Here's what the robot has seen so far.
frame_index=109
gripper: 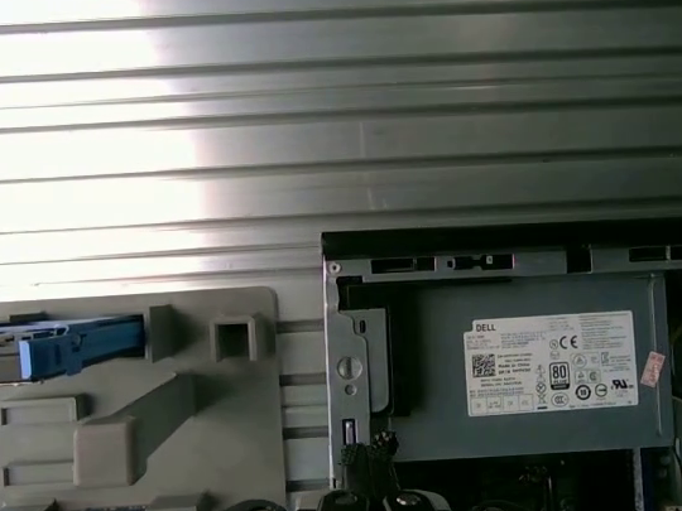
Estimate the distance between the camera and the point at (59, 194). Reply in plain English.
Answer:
Around 14.6 inches.
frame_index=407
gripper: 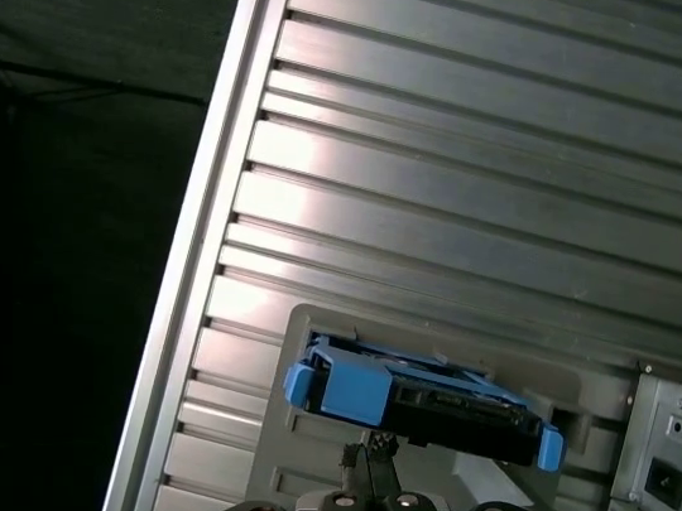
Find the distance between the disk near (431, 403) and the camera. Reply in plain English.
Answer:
Close to 8.2 inches.
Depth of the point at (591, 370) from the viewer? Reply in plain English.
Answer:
Depth: 14.3 inches.
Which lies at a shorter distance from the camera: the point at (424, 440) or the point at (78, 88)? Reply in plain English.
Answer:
The point at (424, 440) is in front.
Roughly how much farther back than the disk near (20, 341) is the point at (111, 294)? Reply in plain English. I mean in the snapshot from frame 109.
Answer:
About 6.3 inches further away.
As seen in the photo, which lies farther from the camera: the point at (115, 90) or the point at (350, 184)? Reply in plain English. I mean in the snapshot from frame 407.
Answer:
My answer is the point at (115, 90).
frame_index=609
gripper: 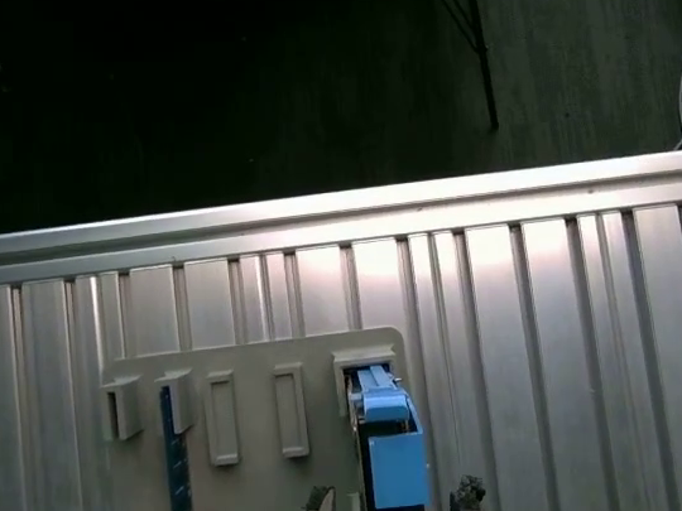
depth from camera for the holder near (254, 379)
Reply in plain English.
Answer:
Maybe 13.0 inches.
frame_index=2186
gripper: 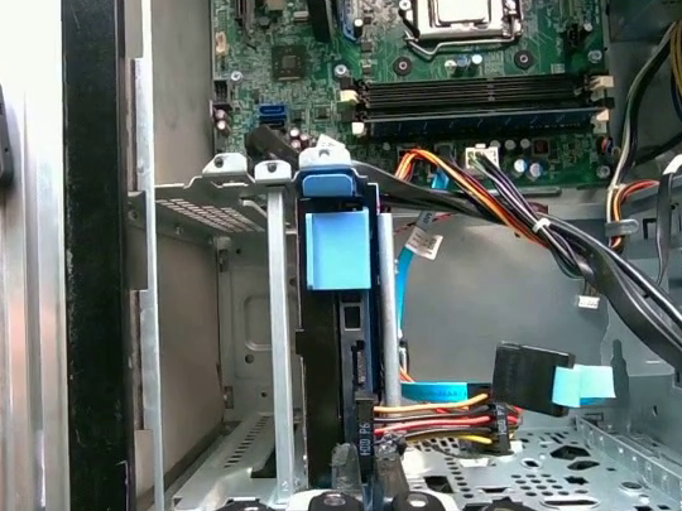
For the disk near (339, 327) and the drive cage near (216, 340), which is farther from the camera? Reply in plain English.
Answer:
The drive cage is the farther one.
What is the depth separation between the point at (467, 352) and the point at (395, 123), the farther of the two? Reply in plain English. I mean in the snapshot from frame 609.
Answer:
31.6 inches, approximately.
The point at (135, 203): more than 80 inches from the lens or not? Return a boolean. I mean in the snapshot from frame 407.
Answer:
False
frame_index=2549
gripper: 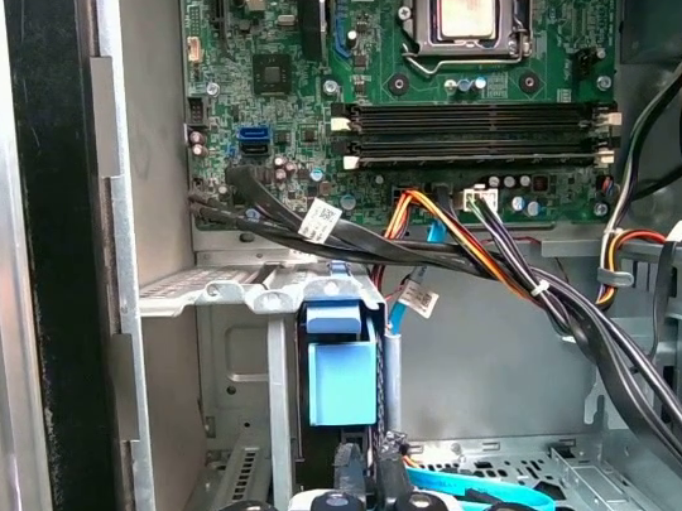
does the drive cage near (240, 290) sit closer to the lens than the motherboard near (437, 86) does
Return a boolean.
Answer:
True
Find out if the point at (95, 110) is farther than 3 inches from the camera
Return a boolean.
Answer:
True
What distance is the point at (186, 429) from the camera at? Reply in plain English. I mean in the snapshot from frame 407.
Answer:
14.2 inches from the camera.
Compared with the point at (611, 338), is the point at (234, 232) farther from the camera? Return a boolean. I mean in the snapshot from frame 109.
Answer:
True
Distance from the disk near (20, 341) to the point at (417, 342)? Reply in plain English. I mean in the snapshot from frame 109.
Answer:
Best guess: 6.7 inches.
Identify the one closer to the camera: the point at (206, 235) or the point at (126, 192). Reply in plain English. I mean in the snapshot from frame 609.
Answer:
Should be the point at (206, 235).
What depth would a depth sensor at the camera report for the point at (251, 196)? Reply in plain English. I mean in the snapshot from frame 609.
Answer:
44.4 inches.
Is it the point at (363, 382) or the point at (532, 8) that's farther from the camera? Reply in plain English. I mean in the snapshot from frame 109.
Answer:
The point at (532, 8), by depth.
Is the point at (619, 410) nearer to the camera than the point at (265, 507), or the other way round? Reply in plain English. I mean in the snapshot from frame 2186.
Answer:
The point at (265, 507) is in front.
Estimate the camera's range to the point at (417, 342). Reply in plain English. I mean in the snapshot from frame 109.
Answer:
Looks like 8.5 inches.
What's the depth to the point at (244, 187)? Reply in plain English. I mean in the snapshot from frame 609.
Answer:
The camera is 44.5 inches from the point at (244, 187).
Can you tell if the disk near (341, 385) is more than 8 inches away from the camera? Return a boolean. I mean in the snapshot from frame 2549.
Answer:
False
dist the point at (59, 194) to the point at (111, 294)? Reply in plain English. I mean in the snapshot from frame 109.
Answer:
roughly 3.3 inches
